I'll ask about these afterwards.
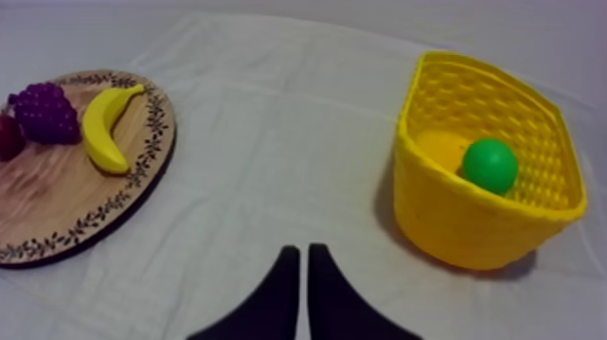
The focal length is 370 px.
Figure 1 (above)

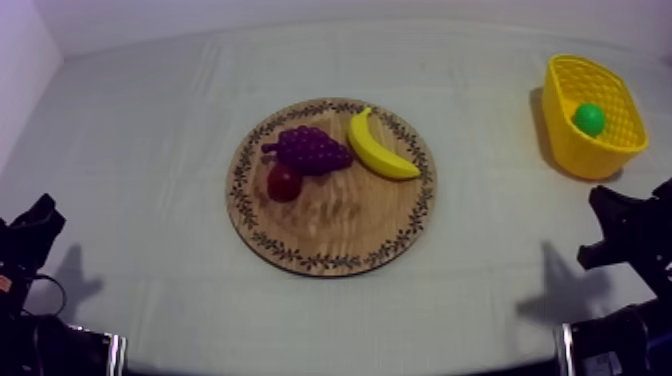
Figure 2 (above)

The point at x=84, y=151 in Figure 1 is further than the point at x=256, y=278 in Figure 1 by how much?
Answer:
Around 70 mm.
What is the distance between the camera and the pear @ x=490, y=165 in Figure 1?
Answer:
Around 320 mm.
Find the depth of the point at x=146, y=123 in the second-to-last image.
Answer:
Around 374 mm.
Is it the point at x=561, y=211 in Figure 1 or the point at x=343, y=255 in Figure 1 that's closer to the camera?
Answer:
The point at x=561, y=211 in Figure 1.
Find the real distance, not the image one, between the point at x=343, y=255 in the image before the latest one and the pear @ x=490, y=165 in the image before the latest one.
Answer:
Around 164 mm.
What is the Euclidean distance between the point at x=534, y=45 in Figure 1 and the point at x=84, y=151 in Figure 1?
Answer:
Around 701 mm.
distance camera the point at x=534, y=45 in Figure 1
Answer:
Around 534 mm.
